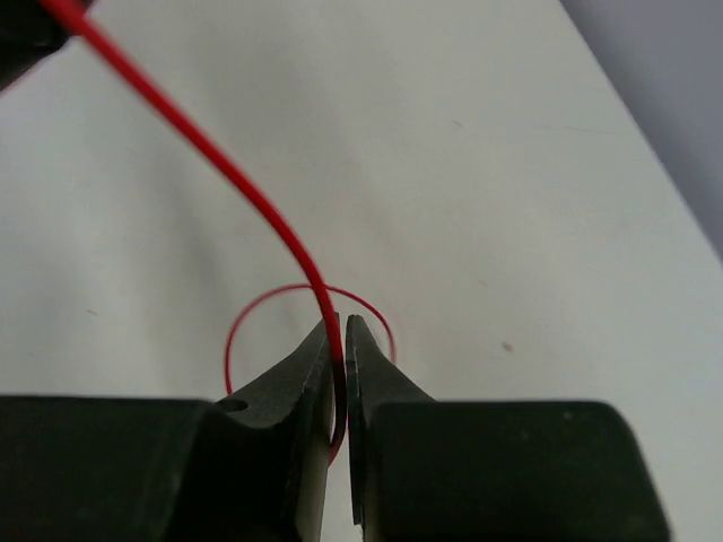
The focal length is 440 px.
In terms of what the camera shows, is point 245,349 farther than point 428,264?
No

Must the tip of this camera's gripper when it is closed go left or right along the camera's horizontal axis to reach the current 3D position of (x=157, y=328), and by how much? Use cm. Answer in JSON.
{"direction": "left", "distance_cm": 15.3}

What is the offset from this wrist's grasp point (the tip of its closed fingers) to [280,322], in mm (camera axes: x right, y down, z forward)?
(-58, 19, 199)

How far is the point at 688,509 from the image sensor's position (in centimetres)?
31.9

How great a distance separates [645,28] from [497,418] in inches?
20.28

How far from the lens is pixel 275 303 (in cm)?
35.3

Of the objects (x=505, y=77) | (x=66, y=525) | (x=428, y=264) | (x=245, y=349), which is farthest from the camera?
(x=505, y=77)

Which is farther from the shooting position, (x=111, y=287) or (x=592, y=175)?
(x=592, y=175)

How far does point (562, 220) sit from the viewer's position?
383mm

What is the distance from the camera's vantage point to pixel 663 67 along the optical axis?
1.323ft

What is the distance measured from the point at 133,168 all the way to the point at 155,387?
191 millimetres

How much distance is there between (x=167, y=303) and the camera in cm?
35.0

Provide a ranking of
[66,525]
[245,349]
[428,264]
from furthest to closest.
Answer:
[428,264], [245,349], [66,525]

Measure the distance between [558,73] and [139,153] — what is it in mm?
402

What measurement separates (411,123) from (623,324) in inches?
9.87

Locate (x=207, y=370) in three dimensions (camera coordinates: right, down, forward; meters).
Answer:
(-0.118, 0.071, 0.336)

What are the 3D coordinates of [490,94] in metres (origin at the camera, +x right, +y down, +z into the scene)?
(0.123, -0.175, 0.420)

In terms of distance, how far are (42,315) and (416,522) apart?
0.40 meters

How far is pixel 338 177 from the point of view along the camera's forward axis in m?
0.39

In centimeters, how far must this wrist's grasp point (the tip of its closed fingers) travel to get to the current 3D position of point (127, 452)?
11.8

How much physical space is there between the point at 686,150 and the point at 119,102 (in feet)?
1.73

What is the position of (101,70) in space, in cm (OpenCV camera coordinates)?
(-24.6, -19.5, 41.2)

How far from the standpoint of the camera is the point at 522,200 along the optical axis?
15.27 inches

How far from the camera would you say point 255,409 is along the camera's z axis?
0.238 feet

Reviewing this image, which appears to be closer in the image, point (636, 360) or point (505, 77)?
point (636, 360)

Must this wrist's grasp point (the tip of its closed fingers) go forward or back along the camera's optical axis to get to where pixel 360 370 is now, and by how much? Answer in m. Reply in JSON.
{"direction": "back", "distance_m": 0.055}

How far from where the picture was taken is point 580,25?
45.8 cm
